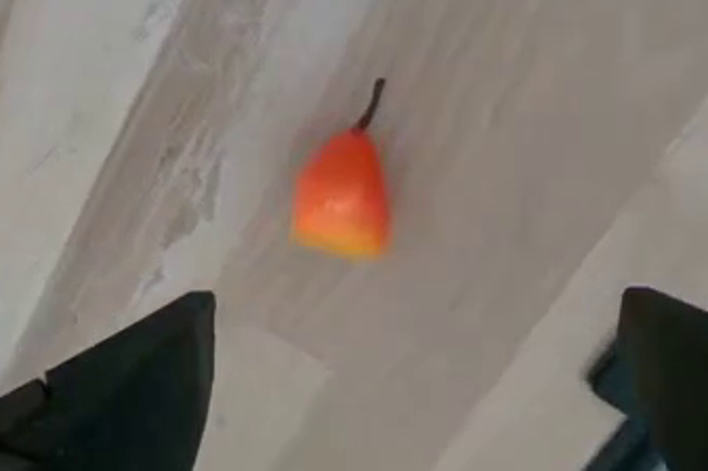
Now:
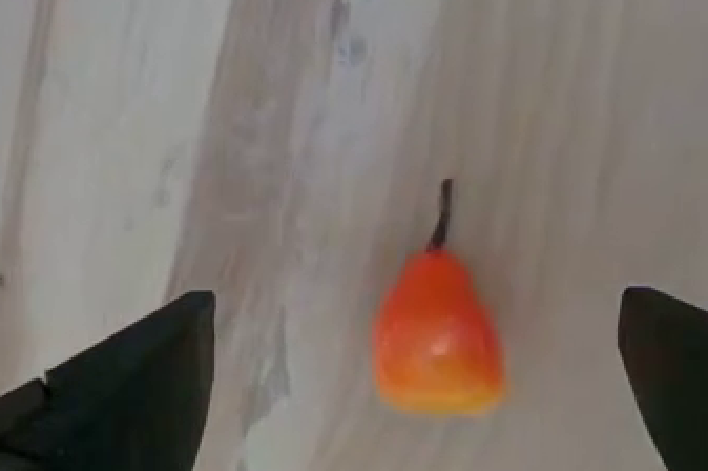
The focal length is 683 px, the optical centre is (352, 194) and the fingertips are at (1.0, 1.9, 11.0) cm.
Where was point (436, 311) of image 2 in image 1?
[346, 179]
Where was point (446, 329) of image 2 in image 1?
[350, 194]
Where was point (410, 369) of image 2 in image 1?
[315, 218]
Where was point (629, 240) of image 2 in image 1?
[505, 163]
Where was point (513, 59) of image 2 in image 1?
out of view
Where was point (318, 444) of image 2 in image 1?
[225, 263]
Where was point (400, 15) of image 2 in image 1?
out of view
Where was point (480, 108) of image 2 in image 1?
[421, 28]
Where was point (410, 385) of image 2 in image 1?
[312, 231]
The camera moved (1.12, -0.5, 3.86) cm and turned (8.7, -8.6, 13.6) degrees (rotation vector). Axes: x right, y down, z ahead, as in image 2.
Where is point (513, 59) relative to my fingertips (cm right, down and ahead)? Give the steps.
In image 1: out of view, so can't triangulate
Depth by eye ~ 15.1 cm
Right of the camera = (x - centre x) * depth / focal length = (513 - 352) * 15.1 / 683 = 3.6 cm
Down from the camera = (y - centre y) * depth / focal length = (59 - 194) * 15.1 / 683 = -3.0 cm
Offset = (right, down, depth) - fingertips = (3.6, -3.0, 15.1) - (1.0, 1.9, 11.0) = (2.6, -4.9, 4.1) cm
Between the fingers? no
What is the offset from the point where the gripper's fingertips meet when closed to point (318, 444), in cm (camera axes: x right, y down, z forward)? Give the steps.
In image 1: (225, 263)
Lens distortion: small
With the camera's turn undone = (225, 263) rotated by (-8.7, 8.6, -13.6) degrees = (358, 384)
Shift in y = 384 - 444 = -60 px
Pixels from centre = 384 - 194 = 190 px
Depth = (focal length * move down - pixels from centre * move ahead) / shift = (683 * (-0.5) - 190 * 3.86) / (-60) = (-341.5 - 733.4) / (-60) = -1074.9 / (-60) = 17.9 cm
Right of the camera = (x - centre x) * depth / focal length = (318 - 352) * 17.9 / 683 = -0.9 cm
Down from the camera = (y - centre y) * depth / focal length = (444 - 194) * 17.9 / 683 = 6.6 cm
Offset = (right, down, depth) - fingertips = (-0.9, 6.6, 17.9) - (1.0, 1.9, 11.0) = (-1.9, 4.7, 6.9) cm
Between the fingers? no
